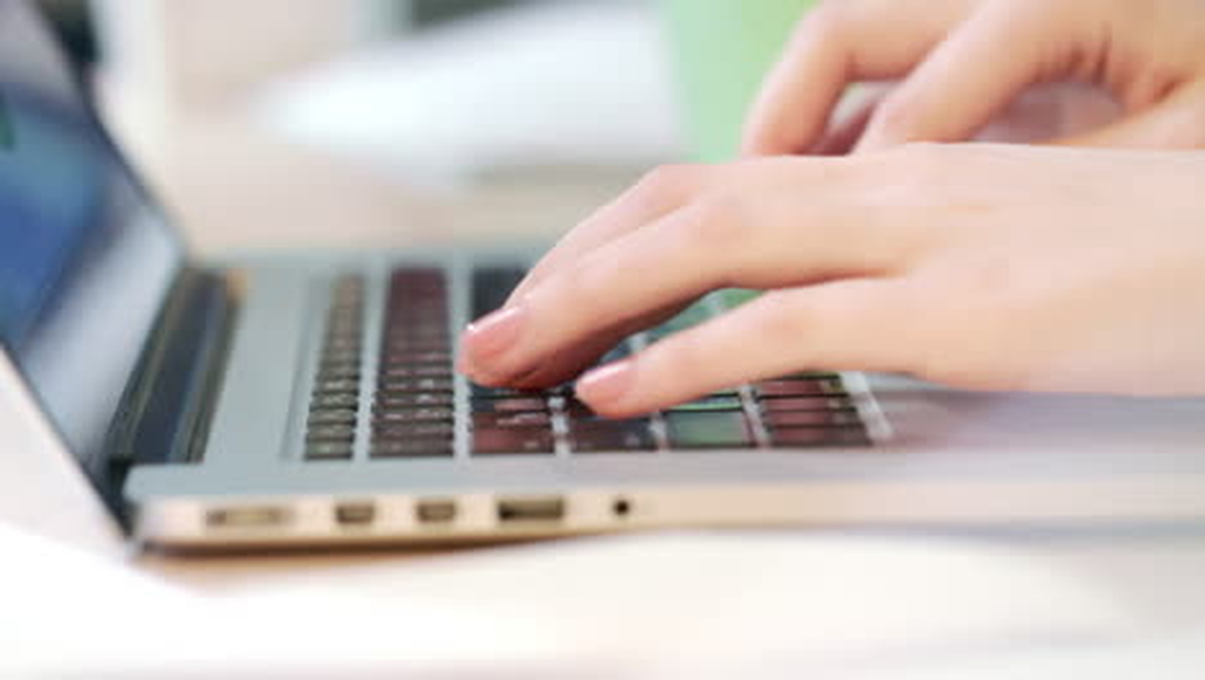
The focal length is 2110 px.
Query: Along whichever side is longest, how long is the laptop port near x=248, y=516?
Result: 16 mm
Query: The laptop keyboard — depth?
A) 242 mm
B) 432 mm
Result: B
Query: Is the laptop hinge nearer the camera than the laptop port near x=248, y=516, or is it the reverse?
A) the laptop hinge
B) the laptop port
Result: B
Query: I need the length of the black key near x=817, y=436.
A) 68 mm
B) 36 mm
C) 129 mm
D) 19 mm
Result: D
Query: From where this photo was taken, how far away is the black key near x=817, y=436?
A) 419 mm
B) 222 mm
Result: A
